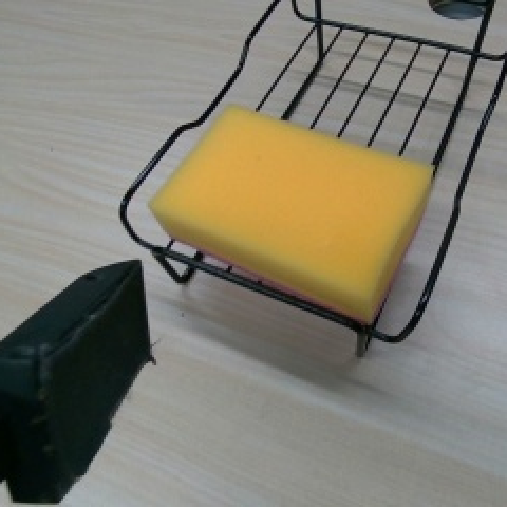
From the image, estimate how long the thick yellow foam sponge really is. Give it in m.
0.108
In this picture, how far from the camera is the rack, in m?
0.332
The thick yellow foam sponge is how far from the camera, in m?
0.196
